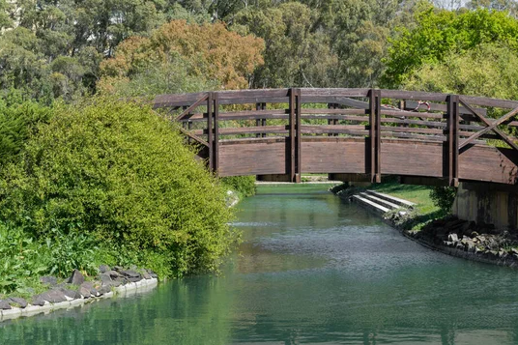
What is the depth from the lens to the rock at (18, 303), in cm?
2018.8
